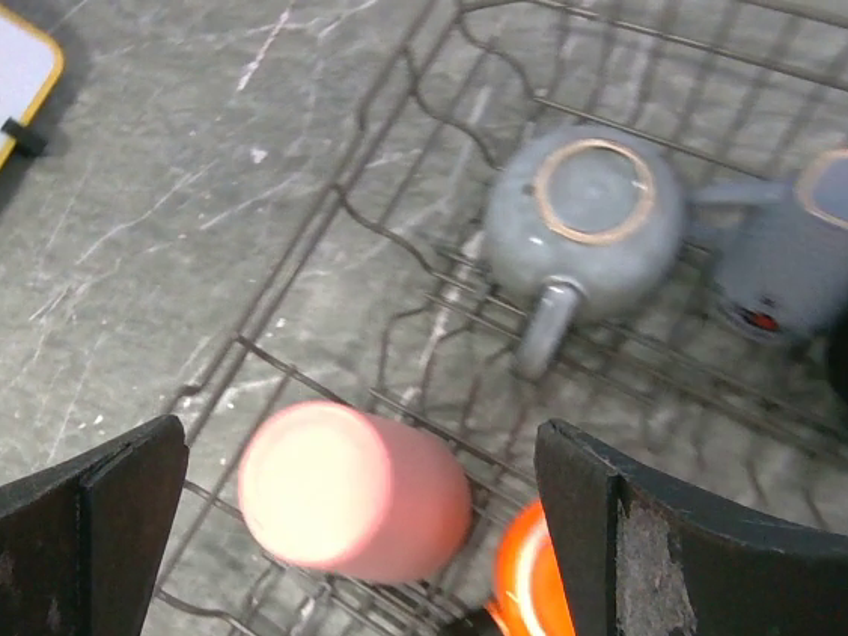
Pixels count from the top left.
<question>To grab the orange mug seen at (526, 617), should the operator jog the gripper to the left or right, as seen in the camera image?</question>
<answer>right</answer>
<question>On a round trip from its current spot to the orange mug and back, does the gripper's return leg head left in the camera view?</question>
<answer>yes</answer>
